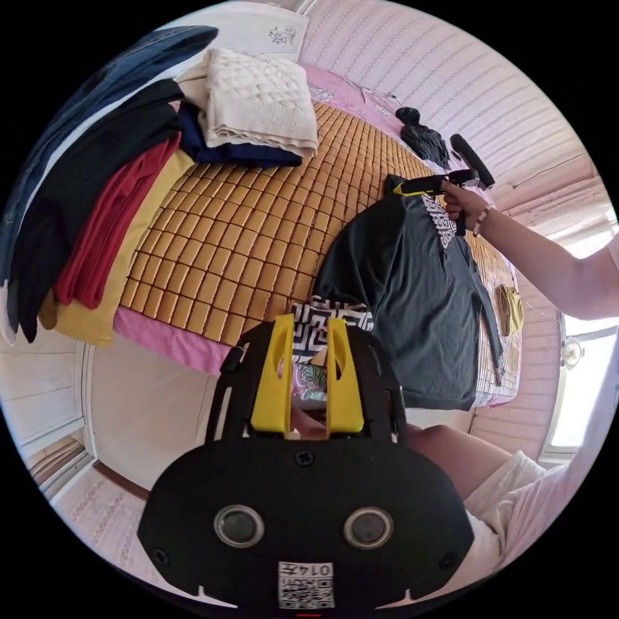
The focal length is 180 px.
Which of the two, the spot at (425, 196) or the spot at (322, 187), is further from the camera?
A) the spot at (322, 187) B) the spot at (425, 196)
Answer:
B
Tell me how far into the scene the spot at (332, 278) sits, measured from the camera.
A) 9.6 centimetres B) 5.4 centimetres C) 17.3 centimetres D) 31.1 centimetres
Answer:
D
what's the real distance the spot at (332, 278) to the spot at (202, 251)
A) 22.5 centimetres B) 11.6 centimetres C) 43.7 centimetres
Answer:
A
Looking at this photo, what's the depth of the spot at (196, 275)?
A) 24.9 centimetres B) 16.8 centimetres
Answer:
A
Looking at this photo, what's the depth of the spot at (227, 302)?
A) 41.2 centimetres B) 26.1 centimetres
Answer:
B
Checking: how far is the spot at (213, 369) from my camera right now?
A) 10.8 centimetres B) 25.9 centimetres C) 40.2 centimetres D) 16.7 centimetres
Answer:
B
